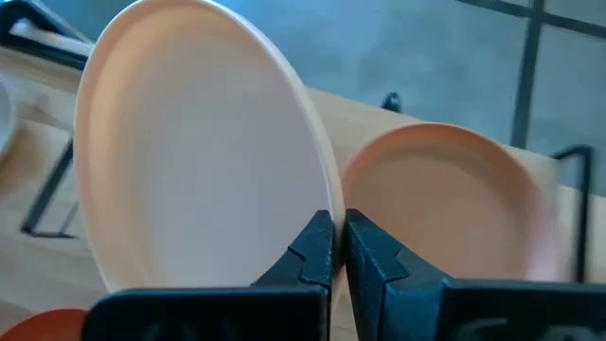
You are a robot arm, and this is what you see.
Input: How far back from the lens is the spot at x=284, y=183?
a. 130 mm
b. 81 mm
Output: a
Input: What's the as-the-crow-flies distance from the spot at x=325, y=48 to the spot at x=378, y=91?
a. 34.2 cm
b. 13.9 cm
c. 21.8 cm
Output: a
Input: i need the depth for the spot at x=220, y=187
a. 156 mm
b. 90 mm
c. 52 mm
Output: a
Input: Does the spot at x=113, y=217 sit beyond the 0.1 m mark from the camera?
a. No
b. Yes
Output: b
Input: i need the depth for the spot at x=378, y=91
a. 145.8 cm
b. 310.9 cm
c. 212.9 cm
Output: a
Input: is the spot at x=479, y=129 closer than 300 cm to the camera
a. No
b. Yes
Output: b
